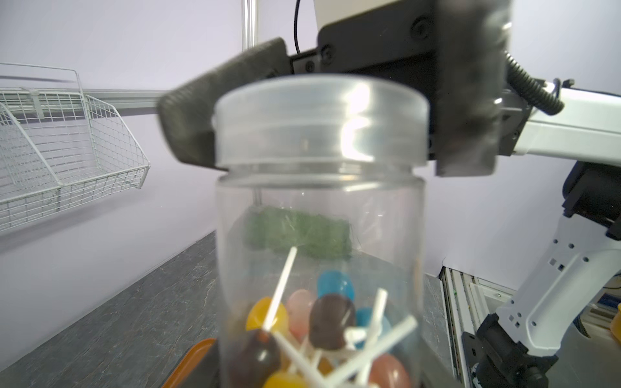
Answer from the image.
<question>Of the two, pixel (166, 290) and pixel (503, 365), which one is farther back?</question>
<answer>pixel (166, 290)</answer>
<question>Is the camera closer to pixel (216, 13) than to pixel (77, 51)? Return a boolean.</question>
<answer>False</answer>
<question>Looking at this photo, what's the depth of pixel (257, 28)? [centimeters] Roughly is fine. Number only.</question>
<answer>71</answer>
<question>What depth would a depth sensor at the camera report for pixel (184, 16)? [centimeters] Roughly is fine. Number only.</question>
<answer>52</answer>
